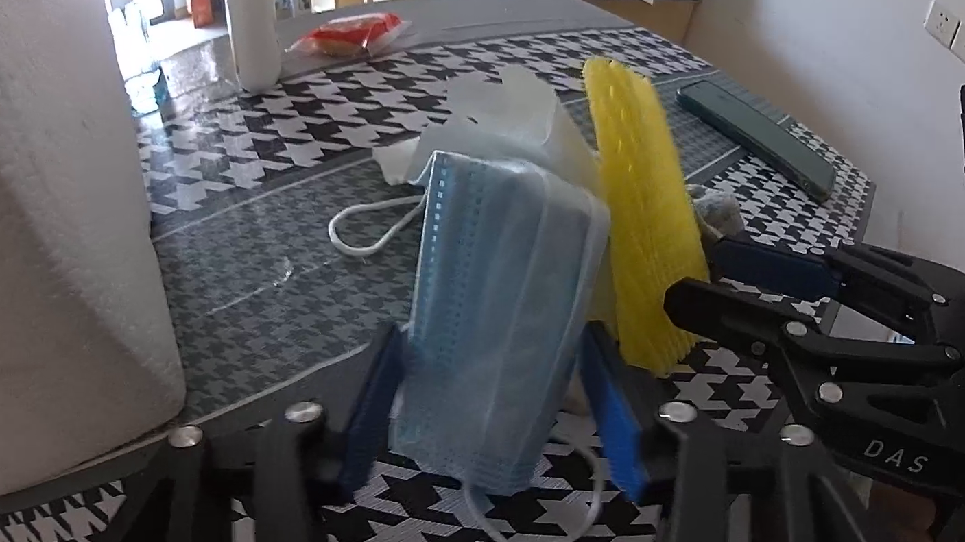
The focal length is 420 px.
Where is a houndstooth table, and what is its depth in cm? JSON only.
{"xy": [321, 128], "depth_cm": 24.6}
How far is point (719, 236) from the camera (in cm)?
17.4
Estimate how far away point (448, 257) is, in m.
0.107
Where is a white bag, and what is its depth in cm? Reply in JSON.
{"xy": [520, 115], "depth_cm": 12.4}
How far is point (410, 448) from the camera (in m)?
0.113
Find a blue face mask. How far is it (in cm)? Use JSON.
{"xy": [507, 264], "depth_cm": 10.7}
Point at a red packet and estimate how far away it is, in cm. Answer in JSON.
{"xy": [350, 31], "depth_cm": 31.5}
